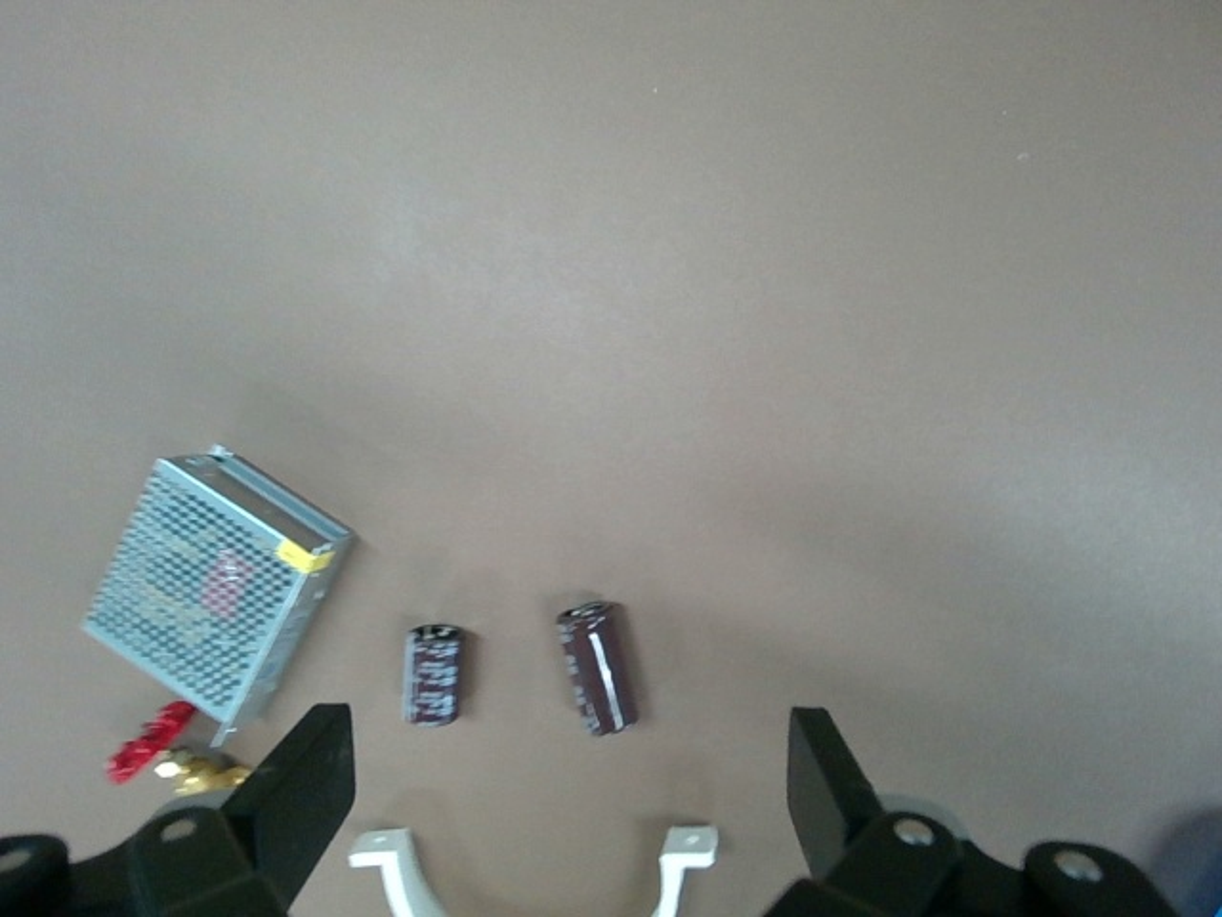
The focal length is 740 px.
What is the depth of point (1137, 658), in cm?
35.4
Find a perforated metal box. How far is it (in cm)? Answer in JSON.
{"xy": [222, 572], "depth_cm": 38.5}
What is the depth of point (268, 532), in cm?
37.7
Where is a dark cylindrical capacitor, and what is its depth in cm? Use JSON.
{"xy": [592, 640], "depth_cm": 37.5}
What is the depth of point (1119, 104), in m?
0.334
